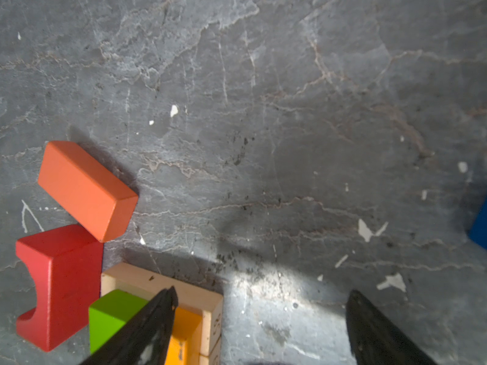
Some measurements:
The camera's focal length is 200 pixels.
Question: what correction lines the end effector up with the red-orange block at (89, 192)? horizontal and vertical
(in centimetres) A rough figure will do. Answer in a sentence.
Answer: Aiming the tool tip at the red-orange block at (89, 192) without moving forward requires 9 centimetres to the left and 3 centimetres up.

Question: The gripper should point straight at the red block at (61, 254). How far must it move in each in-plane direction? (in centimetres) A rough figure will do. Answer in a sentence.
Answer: The gripper is lined up with the red block at (61, 254) once it moves 11 centimetres to the left and 0 centimetres up.

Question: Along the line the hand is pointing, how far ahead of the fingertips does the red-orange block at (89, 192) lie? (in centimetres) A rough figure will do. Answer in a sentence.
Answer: The axial distance from the jaws to the red-orange block at (89, 192) is 4 centimetres.

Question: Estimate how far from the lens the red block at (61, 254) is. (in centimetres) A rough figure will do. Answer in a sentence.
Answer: The z-distance from the camera to the red block at (61, 254) is 11 centimetres.

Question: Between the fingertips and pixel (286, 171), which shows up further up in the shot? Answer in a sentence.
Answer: Pixel (286, 171) is further up in the shot.

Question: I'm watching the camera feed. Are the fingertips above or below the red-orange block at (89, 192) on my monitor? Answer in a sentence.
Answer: In the 2D image, the fingertips are below the red-orange block at (89, 192).

